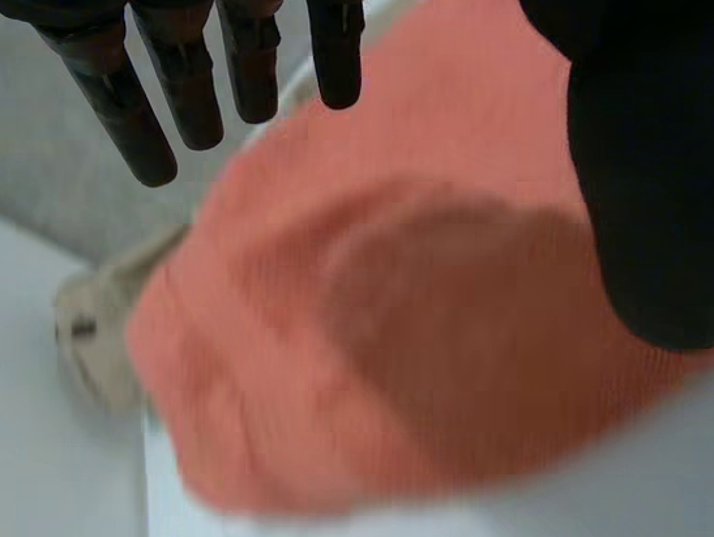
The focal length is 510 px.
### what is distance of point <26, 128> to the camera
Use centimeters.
around 59.2 centimeters

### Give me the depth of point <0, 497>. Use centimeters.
around 29.3 centimeters

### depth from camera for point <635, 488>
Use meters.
around 0.147 meters

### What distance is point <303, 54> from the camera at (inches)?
around 26.7 inches

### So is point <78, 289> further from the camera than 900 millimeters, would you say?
no

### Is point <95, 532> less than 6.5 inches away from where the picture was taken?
no

